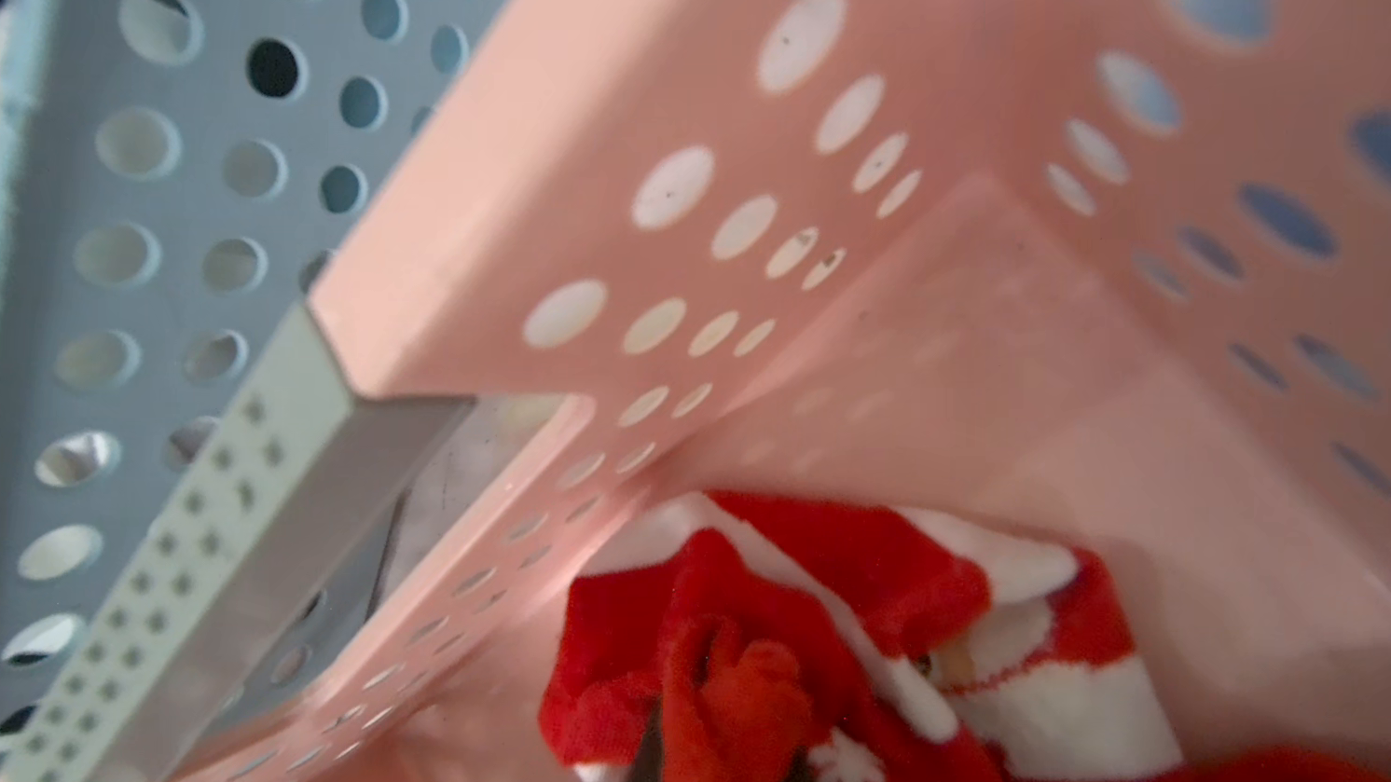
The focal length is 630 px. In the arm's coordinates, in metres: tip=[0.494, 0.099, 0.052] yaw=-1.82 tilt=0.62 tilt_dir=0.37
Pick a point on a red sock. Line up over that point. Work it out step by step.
Red sock: pixel (734, 692)
Going straight down, the gripper lands at: (770, 648)
Error right in the image ≈ 0.008 m (measured parallel to the ground, though from here the point appears left of the landing spot)
Error up in the image ≈ 0.011 m (measured parallel to the ground, though from here the point appears below the landing spot)
Image right, in the arm's axes = (cos(yaw), sin(yaw)) = (cos(-1.82), sin(-1.82)) = (-0.247, -0.969)
Image up, in the arm's axes = (-sin(yaw), cos(yaw)) = (0.969, -0.247)
Move = error right × image right + error up × image up = 0.008 × (-0.247, -0.969) + 0.011 × (0.969, -0.247) = (0.009, -0.010) m
Target = tip + move = (0.494, 0.099) + (0.009, -0.010) = (0.503, 0.089) m
Length of the move = √(0.009² + (-0.010)²) = 0.013 m
Lined up before moving (within 0.02 m)? 0.013 < 0.02, so yes
